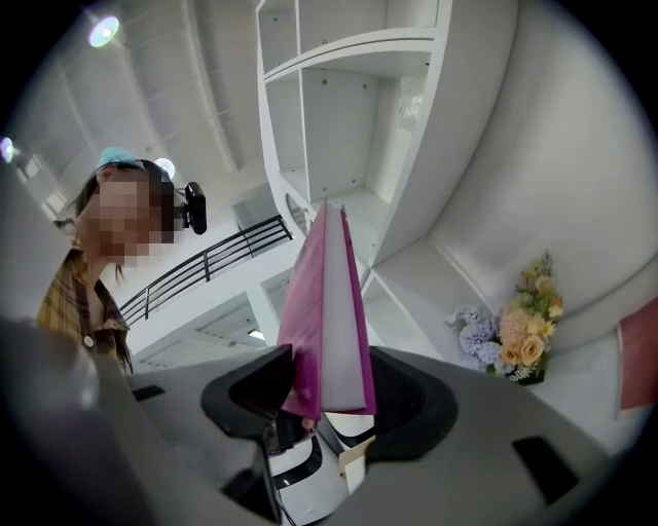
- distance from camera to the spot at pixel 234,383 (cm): 4
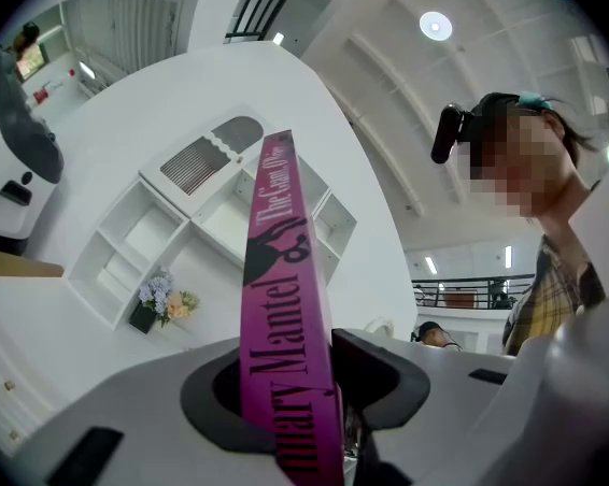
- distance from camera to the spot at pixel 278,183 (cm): 12
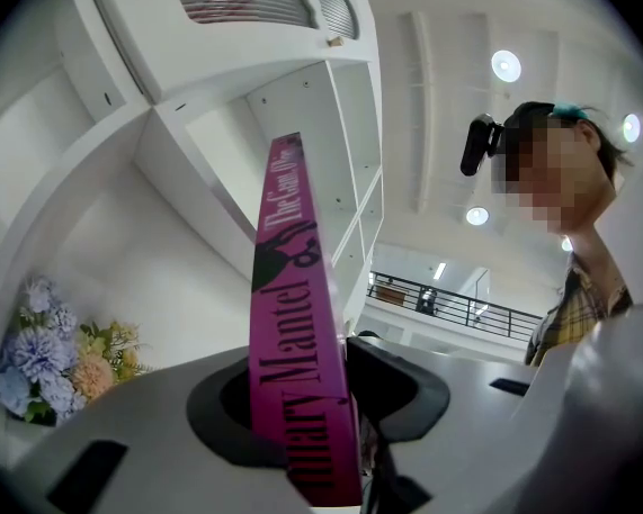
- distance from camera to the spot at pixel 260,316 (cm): 8
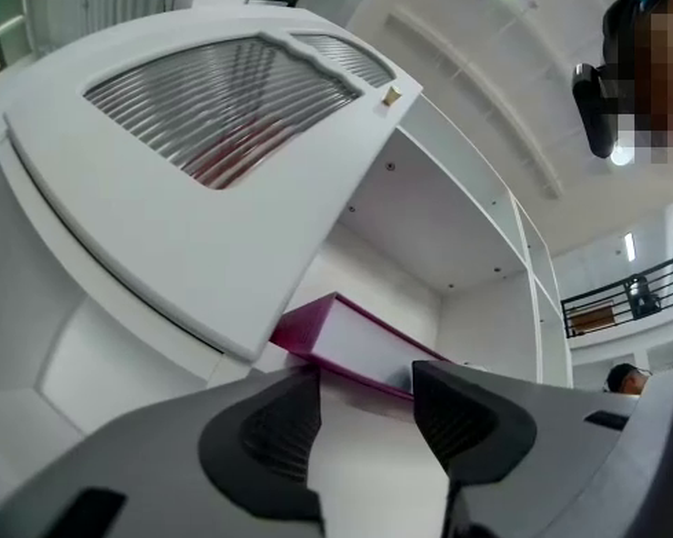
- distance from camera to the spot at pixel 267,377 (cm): 7
